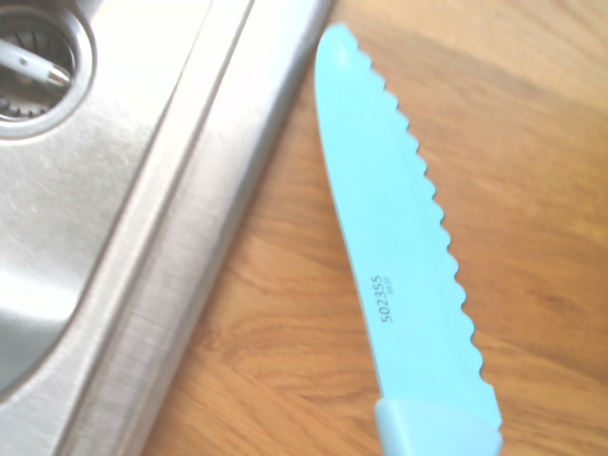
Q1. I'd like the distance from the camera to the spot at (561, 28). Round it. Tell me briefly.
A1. Somewhere near 23 centimetres.

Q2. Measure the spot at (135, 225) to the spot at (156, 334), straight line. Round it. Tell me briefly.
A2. approx 4 centimetres

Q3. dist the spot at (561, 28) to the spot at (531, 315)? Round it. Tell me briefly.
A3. Roughly 11 centimetres in a straight line.

